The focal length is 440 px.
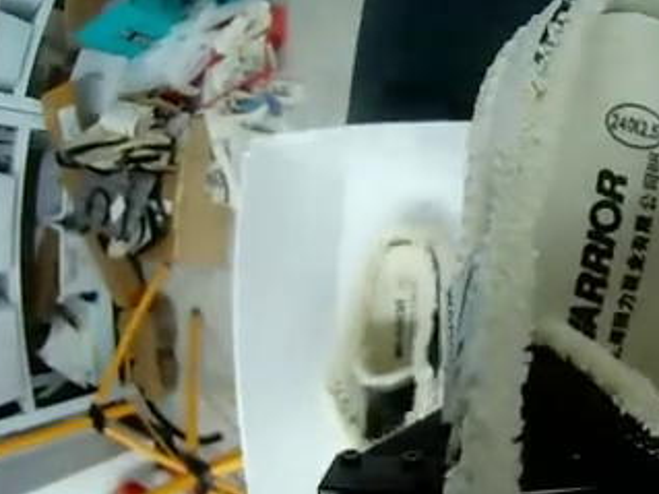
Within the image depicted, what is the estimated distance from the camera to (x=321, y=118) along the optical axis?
137.3cm

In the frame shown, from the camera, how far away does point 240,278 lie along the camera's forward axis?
299 mm

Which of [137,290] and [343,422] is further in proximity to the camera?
[137,290]

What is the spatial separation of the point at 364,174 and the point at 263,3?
1351 millimetres

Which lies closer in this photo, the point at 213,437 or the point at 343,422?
the point at 343,422

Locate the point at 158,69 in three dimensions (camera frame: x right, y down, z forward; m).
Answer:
(-0.700, -0.657, 1.497)

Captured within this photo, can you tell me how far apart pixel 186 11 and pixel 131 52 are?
271 millimetres

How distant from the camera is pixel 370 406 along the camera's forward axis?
0.31 m

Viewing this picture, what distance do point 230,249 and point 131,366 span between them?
0.86 meters

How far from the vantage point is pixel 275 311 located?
333mm

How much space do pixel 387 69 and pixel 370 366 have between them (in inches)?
10.66

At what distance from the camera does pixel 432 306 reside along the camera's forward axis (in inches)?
12.41

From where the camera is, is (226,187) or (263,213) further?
(226,187)

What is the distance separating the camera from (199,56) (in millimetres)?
1449

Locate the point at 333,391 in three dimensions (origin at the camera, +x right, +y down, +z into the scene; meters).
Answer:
(0.000, 0.104, 0.307)

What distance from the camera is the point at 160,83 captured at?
1.49 metres

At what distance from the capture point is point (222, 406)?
165.5cm

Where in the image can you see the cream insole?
(647,224)
